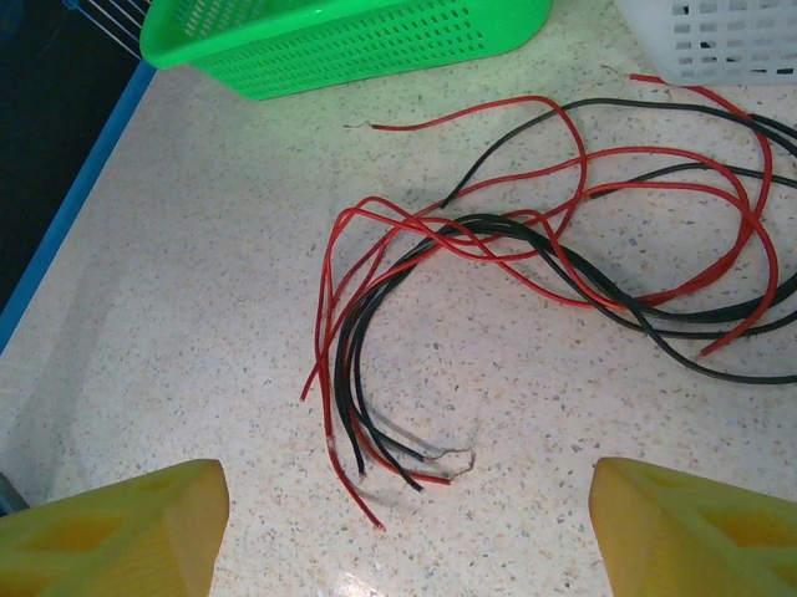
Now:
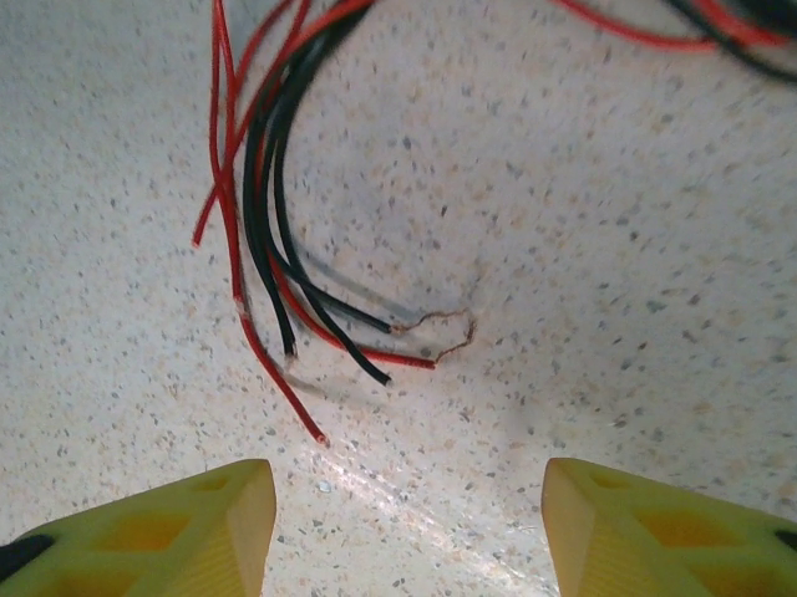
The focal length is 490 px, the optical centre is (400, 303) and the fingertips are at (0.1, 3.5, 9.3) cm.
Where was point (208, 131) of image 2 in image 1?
[314, 329]
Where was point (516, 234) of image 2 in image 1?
[498, 403]
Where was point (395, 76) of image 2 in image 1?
[429, 306]
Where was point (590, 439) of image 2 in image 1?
[544, 531]
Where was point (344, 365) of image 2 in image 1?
[394, 482]
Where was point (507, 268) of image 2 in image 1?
[493, 423]
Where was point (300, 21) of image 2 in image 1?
[374, 270]
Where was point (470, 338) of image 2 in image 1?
[472, 466]
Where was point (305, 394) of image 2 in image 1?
[369, 502]
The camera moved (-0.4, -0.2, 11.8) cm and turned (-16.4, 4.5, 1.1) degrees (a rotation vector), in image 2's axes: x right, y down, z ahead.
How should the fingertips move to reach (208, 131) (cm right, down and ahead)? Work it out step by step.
In image 1: (314, 329)
Lens distortion: small
With the camera's turn undone = (314, 329) rotated by (16.4, -4.5, -1.1) degrees = (270, 188)
Disparity in x = 270 - 208 = 62 px
Pixels from centre = 270 - 400 = -130 px
Depth = (focal length × move right - pixels from centre × move ahead) / disparity = (490 × (-0.4) - (-130) × 11.8) / 62 = (-196 - (-1534)) / 62 = 1338 / 62 = 21.6 cm
Right of the camera ≈ -8.5 cm
Down from the camera ≈ -7.7 cm
Offset = (right, down, depth) - fingertips = (-8.5, -7.7, 21.6) - (0.1, 3.5, 9.3) = (-8.6, -11.2, 12.3) cm
Would closing now pinch that exact spot? no
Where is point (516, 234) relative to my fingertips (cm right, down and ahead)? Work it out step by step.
In image 1: (498, 403)
Lens distortion: small
With the camera's turn undone = (498, 403) rotated by (16.4, -4.5, -1.1) degrees = (458, 259)
Disparity in x = 458 - 516 = -58 px
Pixels from centre = 458 - 400 = 58 px
Depth = (focal length × move right - pixels from centre × move ahead) / disparity = (490 × (-0.4) - 58 × 11.8) / (-58) = (-196 - 684.4) / (-58) = -880.4 / (-58) = 15.2 cm
Right of the camera = (x - centre x) × depth / focal length = (516 - 400) × 15.2 / 490 = 3.6 cm
Down from the camera = (y - centre y) × depth / focal length = (234 - 303) × 15.2 / 490 = -2.1 cm
Offset = (right, down, depth) - fingertips = (3.6, -2.1, 15.2) - (0.1, 3.5, 9.3) = (3.5, -5.6, 5.9) cm
Would closing now pinch that exact spot? no
